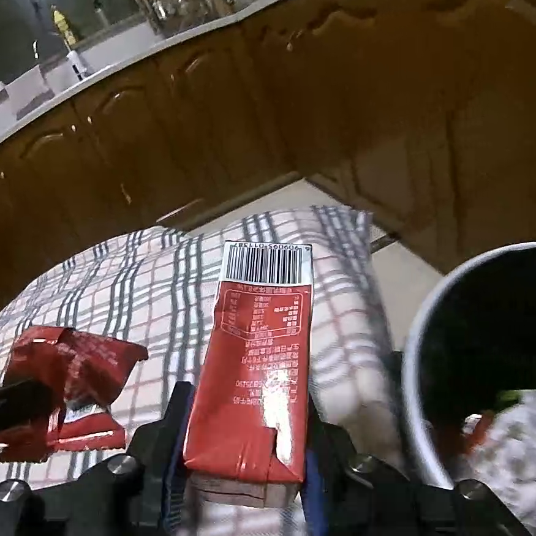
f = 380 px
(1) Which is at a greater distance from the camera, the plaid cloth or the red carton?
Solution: The plaid cloth is the more distant one.
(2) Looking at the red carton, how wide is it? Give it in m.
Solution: I'd estimate 0.03 m.
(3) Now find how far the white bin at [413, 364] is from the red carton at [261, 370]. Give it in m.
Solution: 0.10 m or so.
